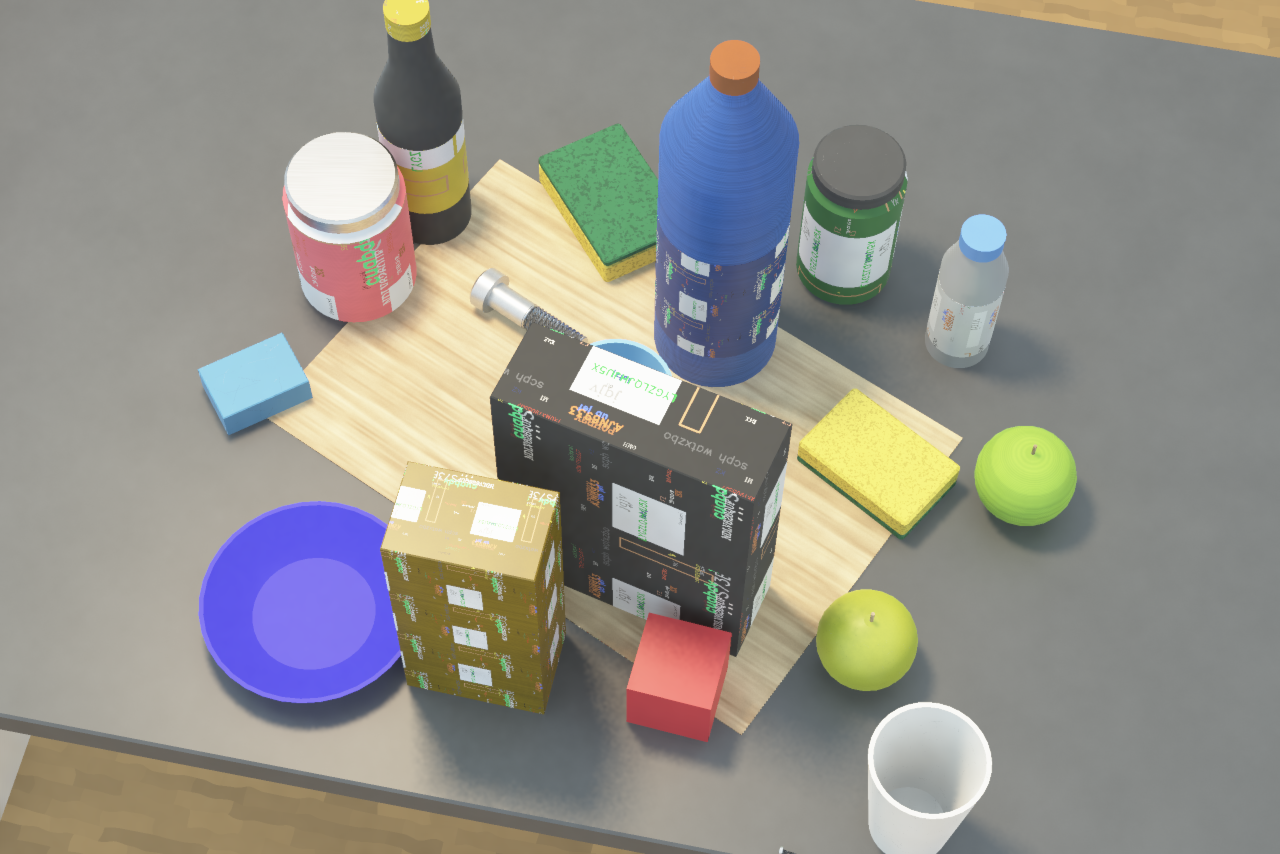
Camera-to-jar at [349, 226] range? Answer in m. Number only.
1.52
Quick check: how far is the jar at [349, 226] from the box at [645, 480]? Answer in m. Number only.
0.32
Measure how far the surface at [336, 642] and the sponge at [878, 463] are from each other. Answer in m. Number only.
0.39
Can you see whether the box at [645, 480] or the sponge at [878, 463] is farther from the camera?
sponge
